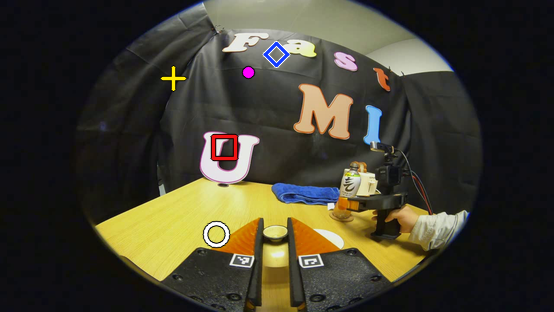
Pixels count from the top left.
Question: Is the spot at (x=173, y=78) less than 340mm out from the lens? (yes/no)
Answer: no

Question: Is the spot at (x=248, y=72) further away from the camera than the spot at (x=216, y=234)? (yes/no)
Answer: yes

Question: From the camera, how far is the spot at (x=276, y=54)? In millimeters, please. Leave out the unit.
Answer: 630

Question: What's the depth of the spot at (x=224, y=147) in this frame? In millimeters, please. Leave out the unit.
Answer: 647

